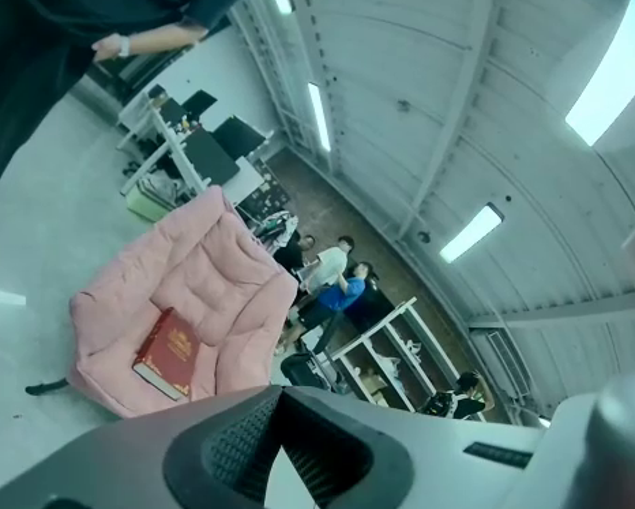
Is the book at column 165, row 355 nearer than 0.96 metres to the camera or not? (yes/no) yes
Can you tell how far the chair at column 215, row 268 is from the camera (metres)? 0.77
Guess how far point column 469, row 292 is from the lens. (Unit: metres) 2.98
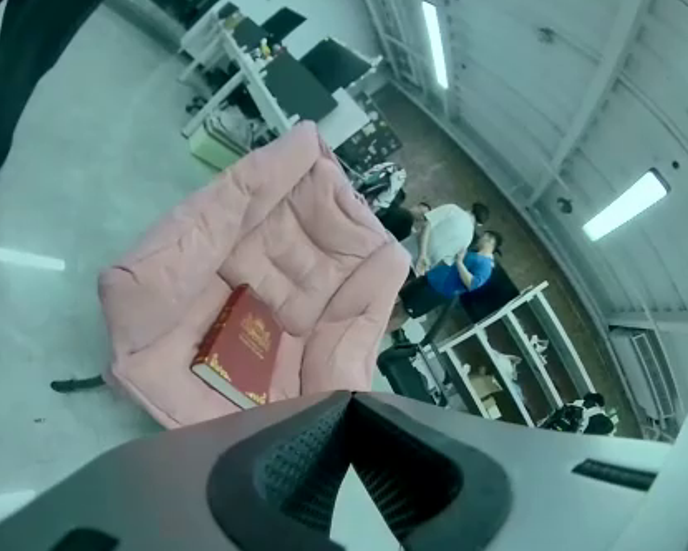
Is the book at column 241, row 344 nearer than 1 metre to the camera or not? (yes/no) yes
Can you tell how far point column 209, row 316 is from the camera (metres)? 0.51
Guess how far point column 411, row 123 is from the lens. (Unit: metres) 3.81
